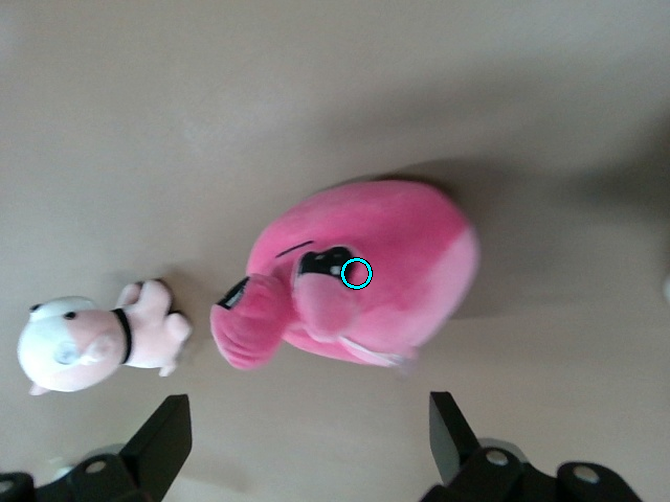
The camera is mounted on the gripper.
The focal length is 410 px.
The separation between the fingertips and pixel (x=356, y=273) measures 0.084 m.
